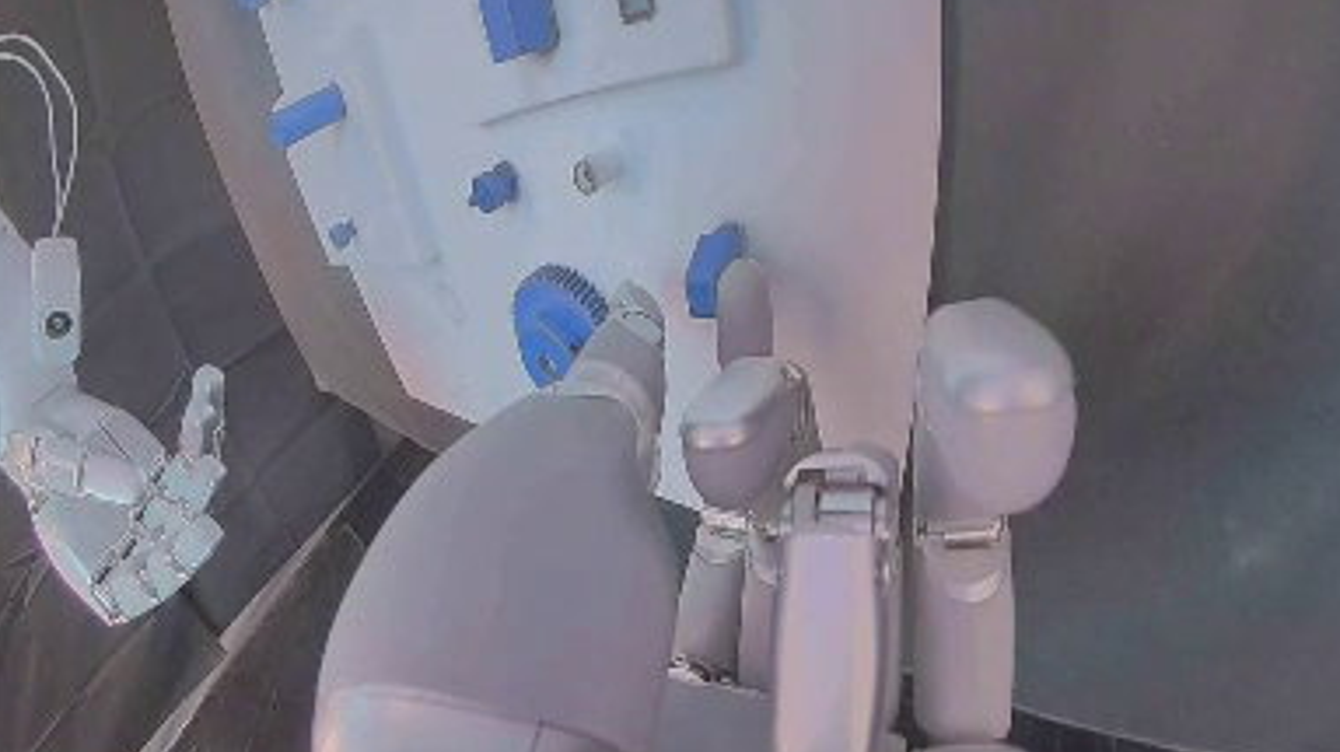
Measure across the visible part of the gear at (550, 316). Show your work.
Actual span ≈ 4.7 cm
Opposite edges: (522, 359), (579, 275)
Apparent span = √((579 − 522)² + (359 − 275)²) = 102 px
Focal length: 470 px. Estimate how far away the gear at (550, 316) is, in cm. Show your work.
Depth = focal length × actual span ÷ apparent span = 470 × 4.7 ÷ 102 = 21.7 cm
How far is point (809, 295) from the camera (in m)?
0.145
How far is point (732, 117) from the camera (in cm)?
12.7
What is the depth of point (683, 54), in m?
0.116
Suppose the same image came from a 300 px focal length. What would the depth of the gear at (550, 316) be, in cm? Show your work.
Depth = focal length × actual span ÷ apparent span = 300 × 4.7 ÷ 102 = 13.8 cm
